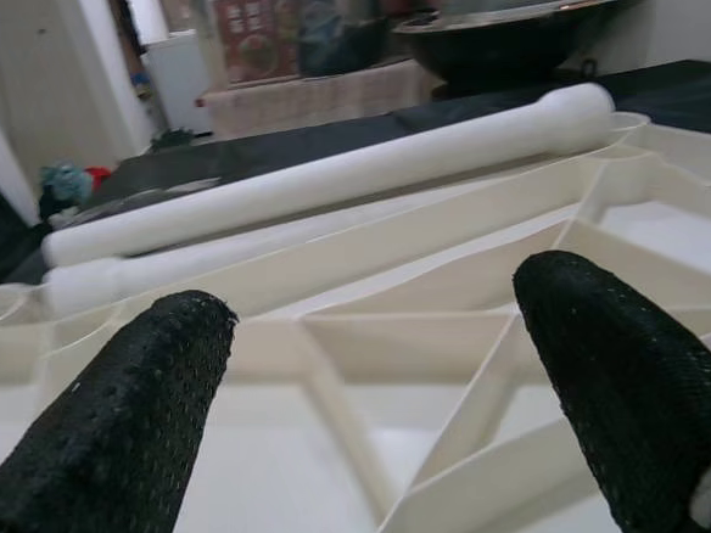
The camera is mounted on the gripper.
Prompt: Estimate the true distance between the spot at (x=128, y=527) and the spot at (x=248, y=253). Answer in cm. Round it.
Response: around 24 centimeters

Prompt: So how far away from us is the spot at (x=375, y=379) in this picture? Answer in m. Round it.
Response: around 0.22 meters

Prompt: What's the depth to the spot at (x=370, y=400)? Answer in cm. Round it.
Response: around 21 centimeters

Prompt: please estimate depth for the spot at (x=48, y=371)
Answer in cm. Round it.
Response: around 23 centimeters

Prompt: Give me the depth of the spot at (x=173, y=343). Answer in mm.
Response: around 75 millimeters

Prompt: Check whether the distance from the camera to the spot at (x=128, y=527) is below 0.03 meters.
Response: no

